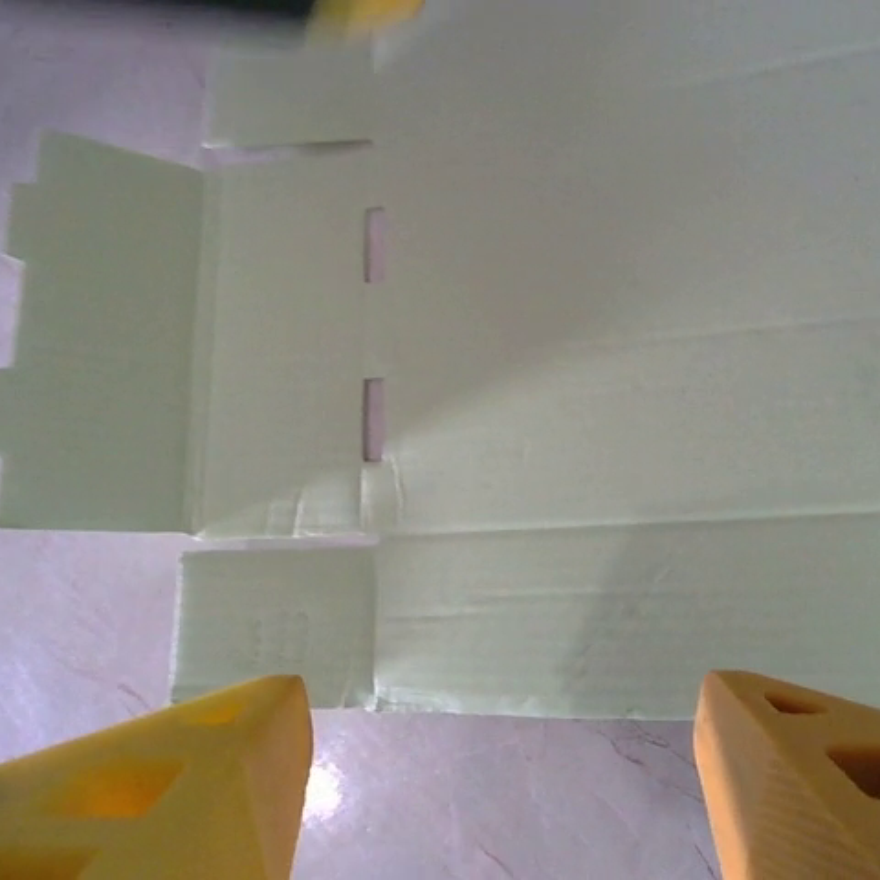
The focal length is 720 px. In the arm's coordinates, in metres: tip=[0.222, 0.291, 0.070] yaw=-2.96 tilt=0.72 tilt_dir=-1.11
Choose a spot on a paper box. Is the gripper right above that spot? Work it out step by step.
Paper box: at (684, 297)
Spot straight below the gripper: (567, 673)
Error right in the image ≈ 0.029 m
Error up in the image ≈ 0.079 m
Image right, in the arm's axes = (cos(yaw), sin(yaw)) = (cos(-2.96), sin(-2.96)) = (-0.984, -0.181)
Image up, in the arm's axes = (-sin(yaw), cos(yaw)) = (0.181, -0.984)
Move = error right × image right + error up × image up = 0.029 × (-0.984, -0.181) + 0.079 × (0.181, -0.984) = (-0.014, -0.083) m
New position = tip + move = (0.222, 0.291) + (-0.014, -0.083) = (0.208, 0.208) m
Length of the move = √((-0.014)² + (-0.083)²) = 0.084 m
Lined up (within 0.02 m)? 0.084 ≥ 0.02, so no
